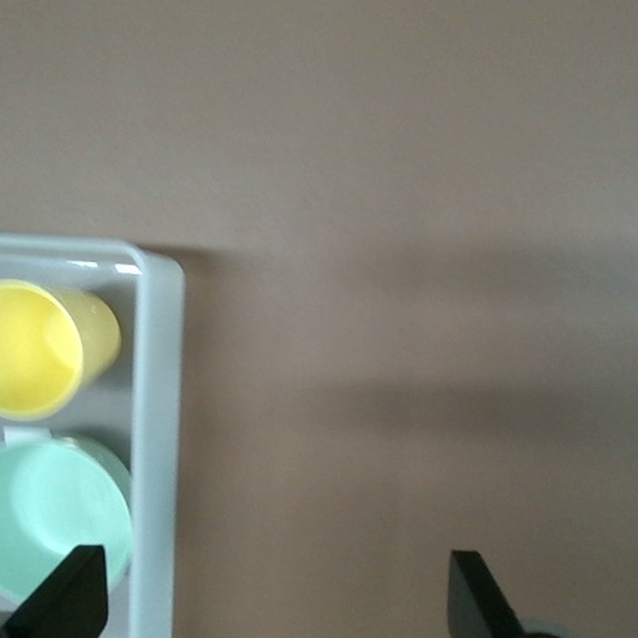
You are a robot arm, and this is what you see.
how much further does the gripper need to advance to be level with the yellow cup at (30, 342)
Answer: 217 mm.
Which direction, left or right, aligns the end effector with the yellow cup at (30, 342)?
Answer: Left.
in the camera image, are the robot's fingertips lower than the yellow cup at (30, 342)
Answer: Yes.
